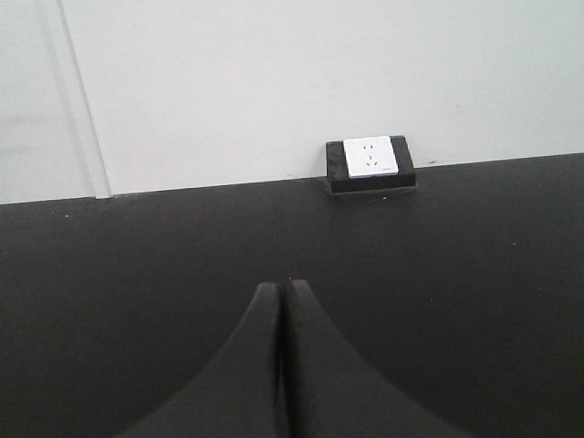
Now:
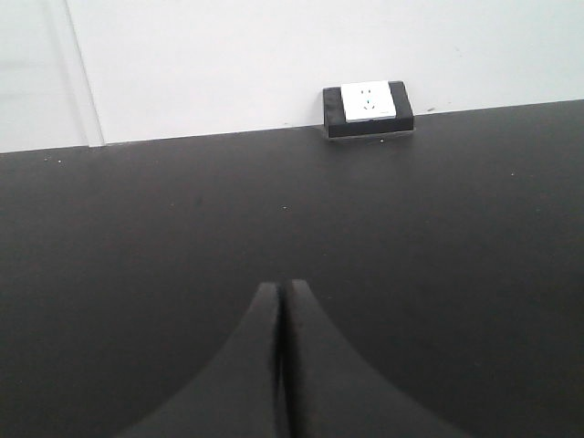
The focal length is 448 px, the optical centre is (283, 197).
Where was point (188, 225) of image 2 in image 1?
[193, 296]
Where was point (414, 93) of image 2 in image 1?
[415, 147]
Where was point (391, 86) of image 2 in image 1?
[392, 141]
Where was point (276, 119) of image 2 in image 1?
[279, 171]
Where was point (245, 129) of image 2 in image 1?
[249, 180]
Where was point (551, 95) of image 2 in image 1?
[551, 148]
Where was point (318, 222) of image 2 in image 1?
[323, 295]
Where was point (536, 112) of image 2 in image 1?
[536, 167]
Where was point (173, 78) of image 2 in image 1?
[180, 132]
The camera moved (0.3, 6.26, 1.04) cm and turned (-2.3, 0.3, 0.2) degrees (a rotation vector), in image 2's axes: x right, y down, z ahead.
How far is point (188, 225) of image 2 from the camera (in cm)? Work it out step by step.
In image 1: (193, 296)
Lens distortion: small
With the camera's turn undone = (193, 296) rotated by (2.3, -0.3, -0.2) degrees = (192, 278)
Shift in y = 278 - 225 = 53 px
Pixels from centre = 278 - 197 = 81 px
Depth = (focal length * move down - pixels from centre * move ahead) / shift = (448 * 6.26 - 81 * 1.04) / 53 = (2804.48 - 84.24) / 53 = 2720.24 / 53 = 51.3 cm
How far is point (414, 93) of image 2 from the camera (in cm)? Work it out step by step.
In image 1: (415, 147)
Lens distortion: small
With the camera's turn undone = (415, 147) rotated by (2.3, -0.3, -0.2) degrees = (413, 128)
Shift in y = 128 - 93 = 35 px
Pixels from centre = 128 - 197 = -69 px
Depth = (focal length * move down - pixels from centre * move ahead) / shift = (448 * 6.26 - (-69) * 1.04) / 35 = (2804.48 - (-71.76)) / 35 = 2876.24 / 35 = 82.2 cm
